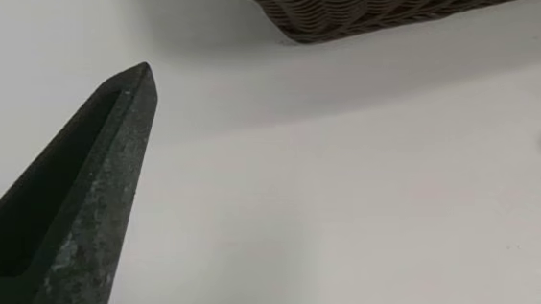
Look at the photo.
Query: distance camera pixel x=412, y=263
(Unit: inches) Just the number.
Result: 11.5
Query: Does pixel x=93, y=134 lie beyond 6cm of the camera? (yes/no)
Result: yes
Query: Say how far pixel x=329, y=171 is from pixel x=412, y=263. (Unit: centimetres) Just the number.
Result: 6.3
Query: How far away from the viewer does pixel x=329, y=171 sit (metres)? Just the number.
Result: 0.319
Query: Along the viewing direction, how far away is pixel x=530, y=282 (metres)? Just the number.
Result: 0.277
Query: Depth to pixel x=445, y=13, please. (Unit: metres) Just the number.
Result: 0.348
